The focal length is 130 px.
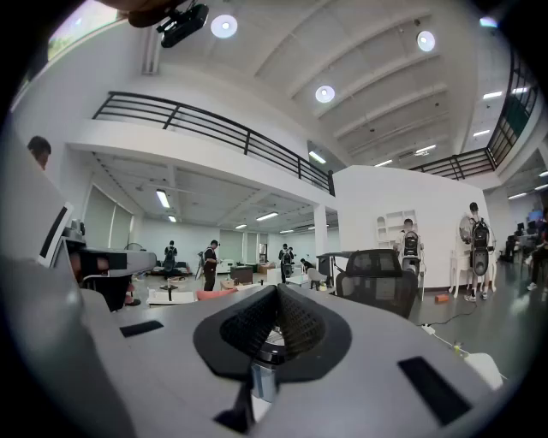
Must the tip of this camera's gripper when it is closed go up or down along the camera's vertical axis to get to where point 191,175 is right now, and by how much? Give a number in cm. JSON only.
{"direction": "up", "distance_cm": 98.9}

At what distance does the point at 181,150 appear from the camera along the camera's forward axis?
152.9cm

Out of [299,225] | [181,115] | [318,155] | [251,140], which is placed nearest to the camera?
[181,115]

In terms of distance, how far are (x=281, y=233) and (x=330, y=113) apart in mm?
5822

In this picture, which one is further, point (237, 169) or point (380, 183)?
point (380, 183)

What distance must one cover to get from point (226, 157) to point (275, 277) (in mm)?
4384

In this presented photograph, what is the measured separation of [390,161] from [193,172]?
7.749 metres

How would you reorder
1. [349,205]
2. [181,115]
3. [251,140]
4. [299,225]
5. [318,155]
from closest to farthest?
[181,115]
[251,140]
[349,205]
[318,155]
[299,225]

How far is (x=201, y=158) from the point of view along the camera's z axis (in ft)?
5.637

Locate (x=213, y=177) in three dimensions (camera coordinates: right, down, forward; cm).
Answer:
(-136.6, -91.0, 248.6)

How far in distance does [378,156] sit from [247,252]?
788.3 cm

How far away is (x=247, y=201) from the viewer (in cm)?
352.6

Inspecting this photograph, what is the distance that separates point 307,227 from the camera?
615.1 cm

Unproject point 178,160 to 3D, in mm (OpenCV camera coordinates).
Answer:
(-1481, -895, 1536)

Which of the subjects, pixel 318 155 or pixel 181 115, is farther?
pixel 318 155

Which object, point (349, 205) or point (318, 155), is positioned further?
point (318, 155)

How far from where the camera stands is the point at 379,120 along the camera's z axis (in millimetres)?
3586

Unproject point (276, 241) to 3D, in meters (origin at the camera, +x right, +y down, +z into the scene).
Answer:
(-0.113, 1.026, 6.223)

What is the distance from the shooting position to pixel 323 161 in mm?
5345

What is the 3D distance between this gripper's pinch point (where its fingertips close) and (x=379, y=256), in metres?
0.891

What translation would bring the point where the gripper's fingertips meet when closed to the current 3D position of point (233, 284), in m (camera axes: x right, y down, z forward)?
(-1.237, 1.709, 3.144)

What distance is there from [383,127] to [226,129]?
6.000m

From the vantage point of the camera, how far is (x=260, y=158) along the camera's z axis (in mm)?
2739

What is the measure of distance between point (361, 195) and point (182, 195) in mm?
5058

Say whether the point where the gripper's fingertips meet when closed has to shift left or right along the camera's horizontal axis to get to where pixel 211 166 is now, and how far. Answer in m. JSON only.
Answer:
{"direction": "left", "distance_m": 1.037}

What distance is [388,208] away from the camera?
8.746 ft

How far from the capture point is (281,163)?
121.50 inches
